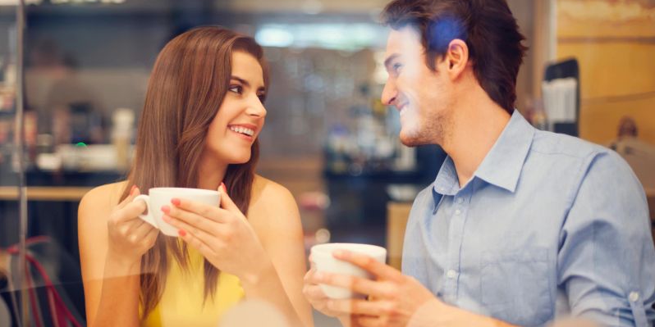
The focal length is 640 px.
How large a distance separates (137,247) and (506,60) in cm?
64

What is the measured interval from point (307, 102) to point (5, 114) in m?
2.26

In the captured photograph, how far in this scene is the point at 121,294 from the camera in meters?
1.00

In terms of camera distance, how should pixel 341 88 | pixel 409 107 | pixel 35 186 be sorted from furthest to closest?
pixel 341 88
pixel 35 186
pixel 409 107

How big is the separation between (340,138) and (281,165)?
2855 mm

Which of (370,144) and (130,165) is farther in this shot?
(370,144)

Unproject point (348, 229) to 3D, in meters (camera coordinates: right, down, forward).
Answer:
(0.07, 0.22, 2.07)

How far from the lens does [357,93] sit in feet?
17.0

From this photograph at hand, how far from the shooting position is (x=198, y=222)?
89 cm

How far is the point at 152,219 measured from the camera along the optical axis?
92 centimetres

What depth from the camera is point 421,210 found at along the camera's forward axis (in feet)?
3.61

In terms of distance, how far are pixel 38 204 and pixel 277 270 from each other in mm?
628

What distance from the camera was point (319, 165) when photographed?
16.1ft

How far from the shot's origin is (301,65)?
5058 millimetres

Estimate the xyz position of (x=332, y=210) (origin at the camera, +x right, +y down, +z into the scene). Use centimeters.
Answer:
(2, 16, 224)

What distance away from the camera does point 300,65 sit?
16.5 ft

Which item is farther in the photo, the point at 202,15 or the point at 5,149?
the point at 202,15

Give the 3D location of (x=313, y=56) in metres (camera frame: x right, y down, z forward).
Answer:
(-0.12, -0.88, 5.23)

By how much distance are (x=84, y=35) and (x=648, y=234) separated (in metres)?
4.67

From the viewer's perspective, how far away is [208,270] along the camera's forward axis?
0.96 metres

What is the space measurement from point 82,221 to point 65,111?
303 centimetres

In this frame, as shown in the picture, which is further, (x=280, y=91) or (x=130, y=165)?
(x=280, y=91)

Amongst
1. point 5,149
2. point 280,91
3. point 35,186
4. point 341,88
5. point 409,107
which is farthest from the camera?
point 341,88
